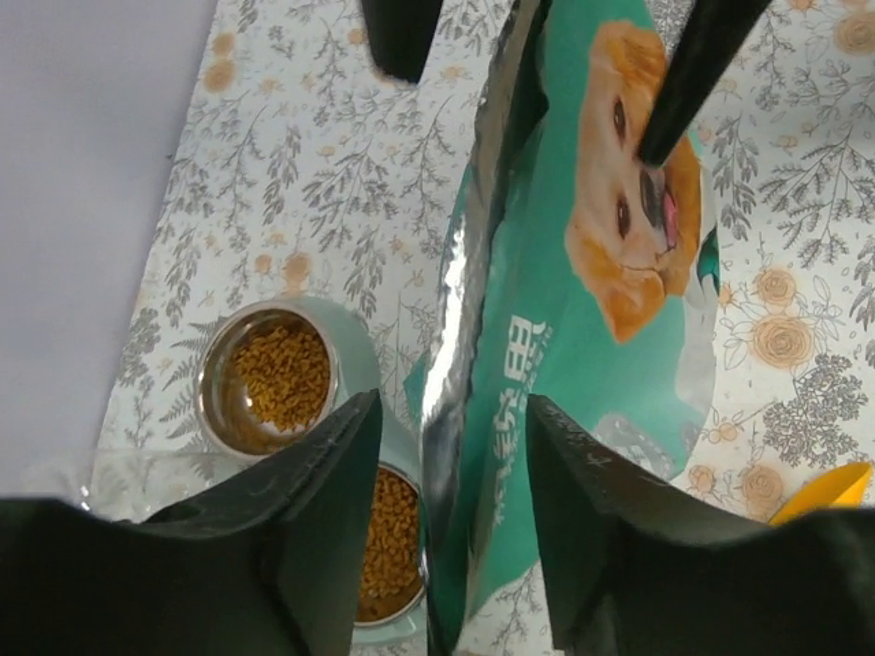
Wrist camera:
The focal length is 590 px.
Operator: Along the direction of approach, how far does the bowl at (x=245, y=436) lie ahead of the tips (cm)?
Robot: 16.8 centimetres.
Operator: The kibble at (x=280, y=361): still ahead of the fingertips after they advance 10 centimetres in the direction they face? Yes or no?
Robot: Yes.
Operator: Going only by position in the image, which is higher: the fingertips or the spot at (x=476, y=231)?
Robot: The spot at (x=476, y=231).
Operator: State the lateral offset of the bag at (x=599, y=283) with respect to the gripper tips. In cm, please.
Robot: Right 4.9 centimetres.
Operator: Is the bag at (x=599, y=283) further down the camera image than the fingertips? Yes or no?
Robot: No.
